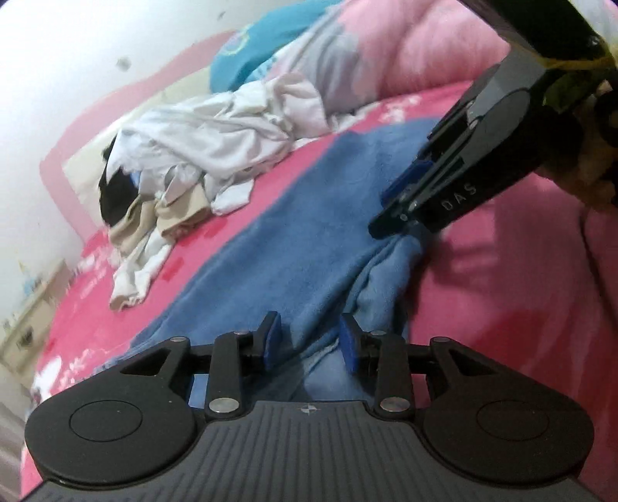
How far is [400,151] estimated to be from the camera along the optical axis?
0.276 meters

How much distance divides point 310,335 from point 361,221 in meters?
0.106

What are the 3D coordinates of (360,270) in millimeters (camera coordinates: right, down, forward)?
(29, 10, 169)

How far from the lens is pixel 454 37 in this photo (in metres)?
0.349

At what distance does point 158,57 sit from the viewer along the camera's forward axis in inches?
42.16

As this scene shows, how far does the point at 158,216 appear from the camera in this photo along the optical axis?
1.510 feet

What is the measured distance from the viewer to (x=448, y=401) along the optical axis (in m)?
0.056

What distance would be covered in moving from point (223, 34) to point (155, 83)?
0.467m

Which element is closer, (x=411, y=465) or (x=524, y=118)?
(x=411, y=465)

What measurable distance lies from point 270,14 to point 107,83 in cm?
97.5

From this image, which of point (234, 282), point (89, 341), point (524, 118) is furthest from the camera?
point (89, 341)

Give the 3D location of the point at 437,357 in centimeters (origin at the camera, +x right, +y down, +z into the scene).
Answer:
(3.9, 3.2, 7.9)

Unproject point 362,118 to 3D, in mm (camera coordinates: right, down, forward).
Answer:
(102, -265, 517)

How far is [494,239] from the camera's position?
0.166 meters

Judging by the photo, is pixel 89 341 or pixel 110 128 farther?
pixel 110 128

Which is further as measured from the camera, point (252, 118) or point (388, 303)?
point (252, 118)

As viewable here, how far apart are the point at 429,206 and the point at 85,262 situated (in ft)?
3.350

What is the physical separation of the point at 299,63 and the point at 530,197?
0.514 m

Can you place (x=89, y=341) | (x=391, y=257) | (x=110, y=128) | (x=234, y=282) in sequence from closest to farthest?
(x=391, y=257)
(x=234, y=282)
(x=89, y=341)
(x=110, y=128)

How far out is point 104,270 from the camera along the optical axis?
1.839 ft

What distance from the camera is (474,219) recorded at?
18.8cm

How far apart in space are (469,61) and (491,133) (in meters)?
0.446

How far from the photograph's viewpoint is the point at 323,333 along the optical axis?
5.85 inches
